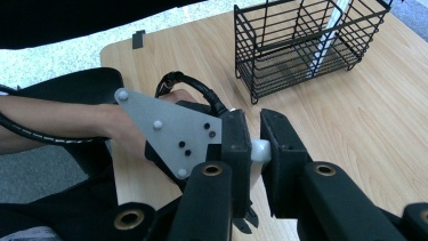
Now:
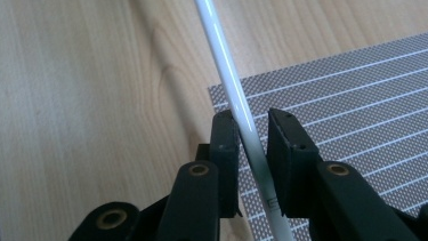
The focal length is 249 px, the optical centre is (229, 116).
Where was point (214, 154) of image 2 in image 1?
on the gripper
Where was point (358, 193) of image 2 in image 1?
on the gripper
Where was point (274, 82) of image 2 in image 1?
out of view
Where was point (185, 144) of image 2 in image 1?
out of view
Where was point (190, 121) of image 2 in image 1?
out of view
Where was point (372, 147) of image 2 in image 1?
out of view
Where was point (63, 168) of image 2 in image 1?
out of view
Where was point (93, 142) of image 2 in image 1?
out of view
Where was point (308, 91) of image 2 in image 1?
out of view
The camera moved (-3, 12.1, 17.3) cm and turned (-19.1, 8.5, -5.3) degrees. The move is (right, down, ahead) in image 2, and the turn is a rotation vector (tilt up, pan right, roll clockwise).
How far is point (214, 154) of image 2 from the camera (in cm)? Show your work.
Match in image 1: it moves with the camera, so can't triangulate
Depth by eye ≈ 7.5 cm
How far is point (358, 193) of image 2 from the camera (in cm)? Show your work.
Match in image 1: it moves with the camera, so can't triangulate
Depth by eye ≈ 6.1 cm
